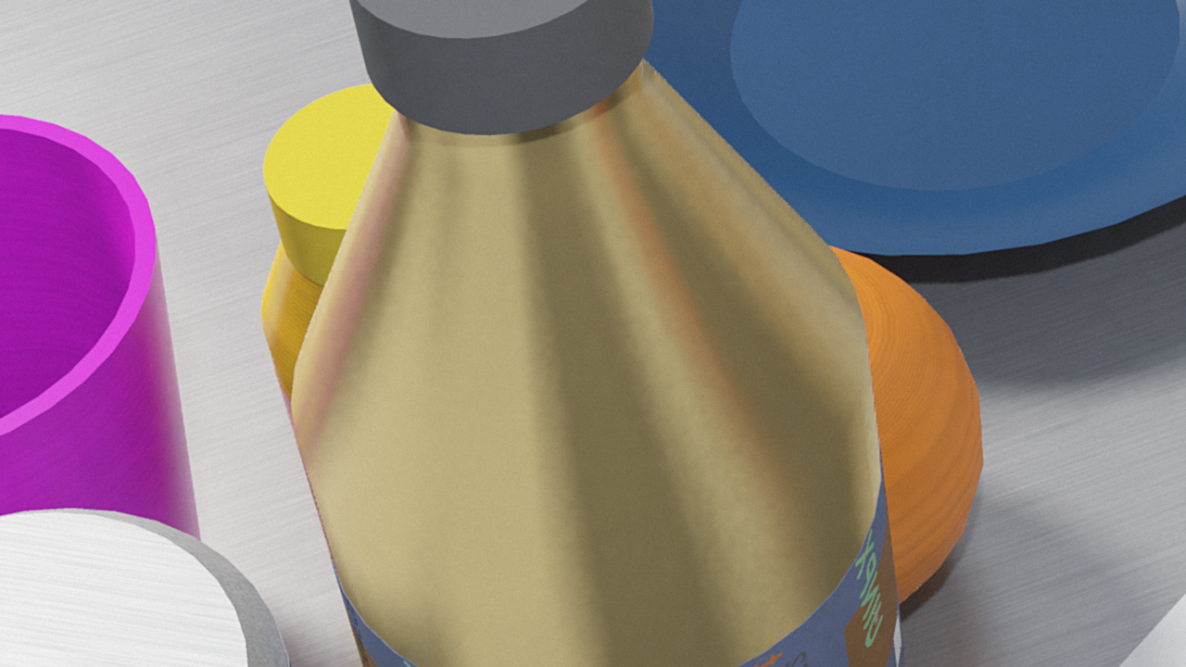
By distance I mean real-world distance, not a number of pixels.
Straight-line distance, pixel (444, 558) to pixel (971, 190): 24.7 centimeters.
Pixel (852, 35) has a depth from the camera of 63.0 centimeters.
Pixel (852, 35) lies at a distance from pixel (944, 633) of about 13.6 centimeters.
